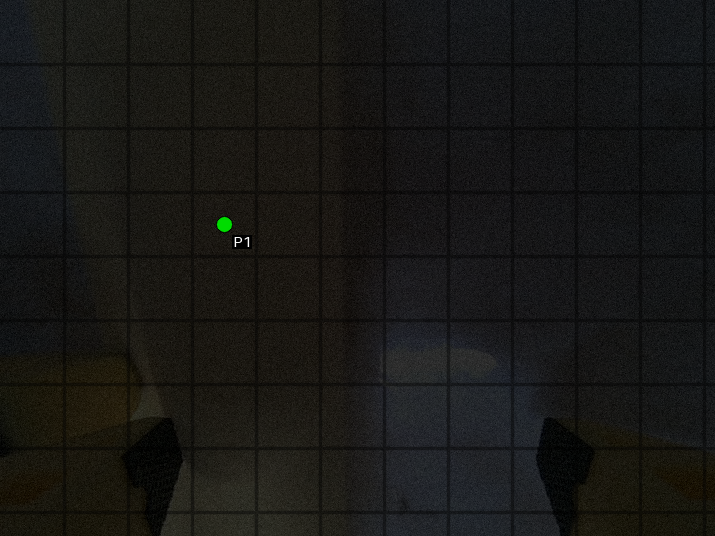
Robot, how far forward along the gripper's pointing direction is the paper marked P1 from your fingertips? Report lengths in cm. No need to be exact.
3 centimetres
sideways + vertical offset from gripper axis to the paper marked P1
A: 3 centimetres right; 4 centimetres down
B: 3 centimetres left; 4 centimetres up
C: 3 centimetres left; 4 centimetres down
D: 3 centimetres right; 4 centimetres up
B
